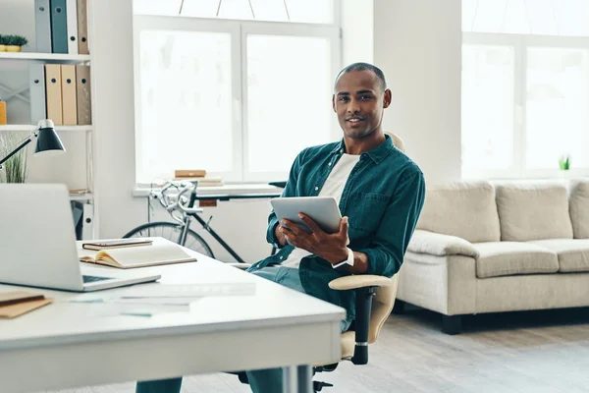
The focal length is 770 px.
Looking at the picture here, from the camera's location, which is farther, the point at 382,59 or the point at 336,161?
the point at 382,59

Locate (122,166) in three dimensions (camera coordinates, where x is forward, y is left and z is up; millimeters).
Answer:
(4820, 1075, 187)

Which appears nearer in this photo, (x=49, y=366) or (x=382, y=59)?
(x=49, y=366)

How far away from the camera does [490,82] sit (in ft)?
18.9

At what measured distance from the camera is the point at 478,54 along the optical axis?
5727 mm

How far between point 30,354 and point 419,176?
1422 millimetres

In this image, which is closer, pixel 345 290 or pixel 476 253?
pixel 345 290

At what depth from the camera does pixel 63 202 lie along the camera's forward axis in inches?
57.7

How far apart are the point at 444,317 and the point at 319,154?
2055mm

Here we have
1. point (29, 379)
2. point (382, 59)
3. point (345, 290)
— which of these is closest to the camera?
point (29, 379)

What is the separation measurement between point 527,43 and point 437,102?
3.77 ft

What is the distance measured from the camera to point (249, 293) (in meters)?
1.56

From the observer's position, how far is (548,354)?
3.84 meters

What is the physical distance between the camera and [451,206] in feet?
16.0

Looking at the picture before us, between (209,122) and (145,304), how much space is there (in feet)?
12.7

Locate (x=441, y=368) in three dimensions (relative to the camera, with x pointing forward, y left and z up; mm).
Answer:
(3584, -681, -799)

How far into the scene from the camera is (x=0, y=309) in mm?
1385

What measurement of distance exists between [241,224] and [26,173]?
4.56 ft

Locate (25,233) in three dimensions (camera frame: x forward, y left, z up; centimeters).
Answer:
(155, 54, -7)

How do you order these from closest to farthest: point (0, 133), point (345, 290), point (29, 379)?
point (29, 379), point (345, 290), point (0, 133)

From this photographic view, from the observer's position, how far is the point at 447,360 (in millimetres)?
3746

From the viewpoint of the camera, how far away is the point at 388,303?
7.60ft

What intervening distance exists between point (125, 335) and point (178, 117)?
4036 millimetres
